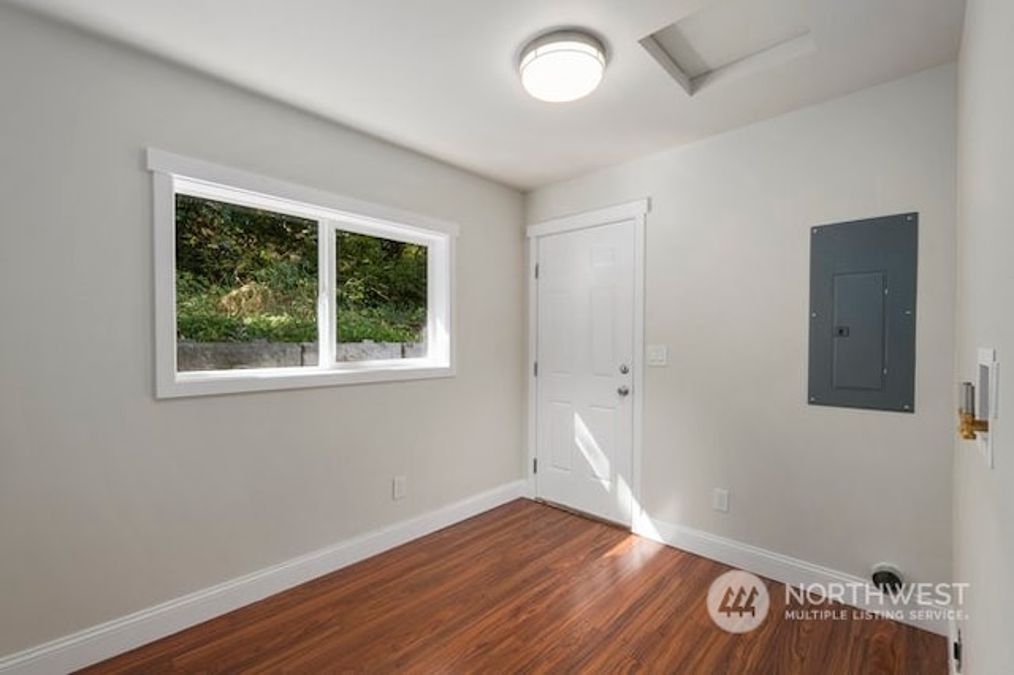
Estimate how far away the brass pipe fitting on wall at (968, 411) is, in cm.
87.0
